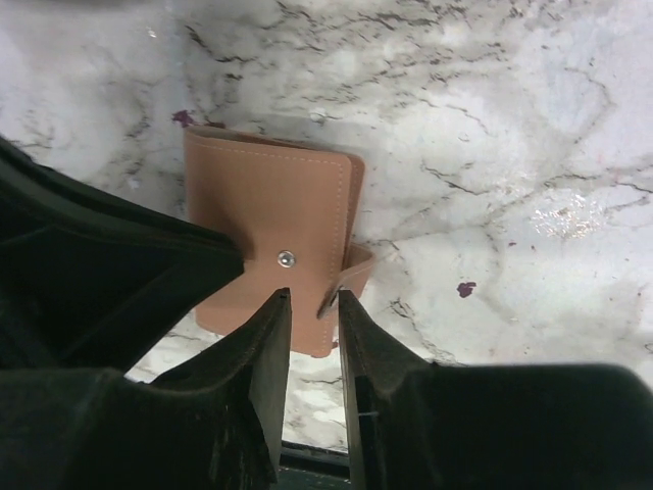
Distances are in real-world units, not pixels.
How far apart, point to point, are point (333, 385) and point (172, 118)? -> Around 169 millimeters
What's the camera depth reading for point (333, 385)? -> Around 238 millimeters
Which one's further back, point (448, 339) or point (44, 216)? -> Point (448, 339)
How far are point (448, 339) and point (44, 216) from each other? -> Around 180 millimeters
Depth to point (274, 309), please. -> Around 122 millimeters
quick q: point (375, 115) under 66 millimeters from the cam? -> No
